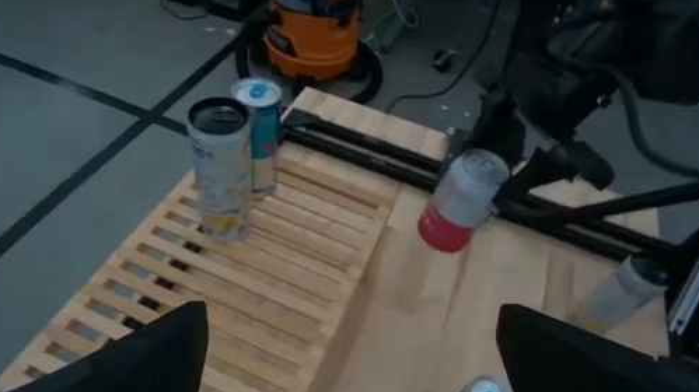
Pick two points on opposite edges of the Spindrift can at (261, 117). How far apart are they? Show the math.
True size ≈ 12.5 cm
Edges: (253, 77), (275, 184)
Size in the image = √((275 − 253)² + (184 − 77)²) = 109 px
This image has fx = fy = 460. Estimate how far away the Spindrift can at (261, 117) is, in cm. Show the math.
Depth = focal length × true size ÷ size in the image = 460 × 12.5 ÷ 109 = 52.8 cm
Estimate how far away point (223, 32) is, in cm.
266.7
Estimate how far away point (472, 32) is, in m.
3.06
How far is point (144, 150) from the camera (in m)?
1.99
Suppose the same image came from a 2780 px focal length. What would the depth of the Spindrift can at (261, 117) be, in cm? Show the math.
Depth = focal length × true size ÷ size in the image = 2780 × 12.5 ÷ 109 = 318.8 cm
